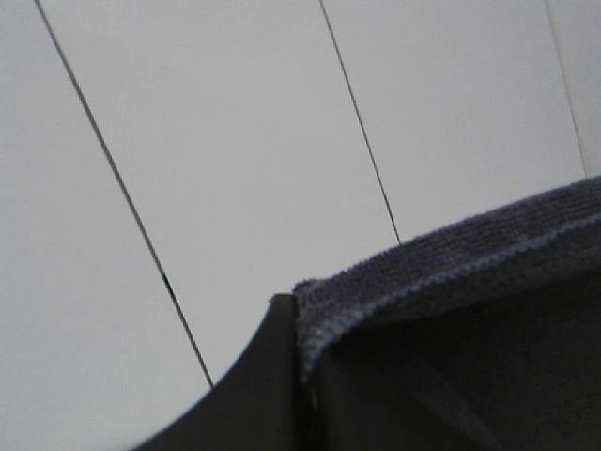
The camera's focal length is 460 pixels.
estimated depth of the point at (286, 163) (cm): 74
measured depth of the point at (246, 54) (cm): 70
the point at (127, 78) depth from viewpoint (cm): 67
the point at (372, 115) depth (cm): 77
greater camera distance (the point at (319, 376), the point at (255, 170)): point at (255, 170)
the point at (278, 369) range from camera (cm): 8
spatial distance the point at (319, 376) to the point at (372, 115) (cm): 72
